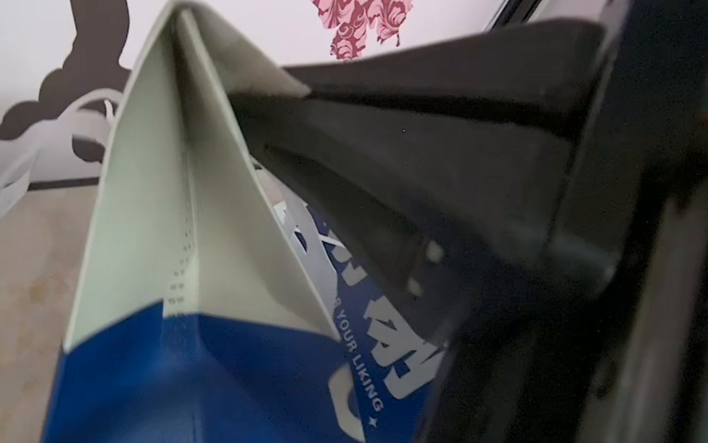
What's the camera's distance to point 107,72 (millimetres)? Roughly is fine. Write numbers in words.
Four hundred forty-two millimetres.
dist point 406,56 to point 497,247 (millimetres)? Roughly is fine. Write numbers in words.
Forty-four millimetres.
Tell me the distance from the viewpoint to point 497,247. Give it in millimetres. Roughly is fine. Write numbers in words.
Eighty-eight millimetres.
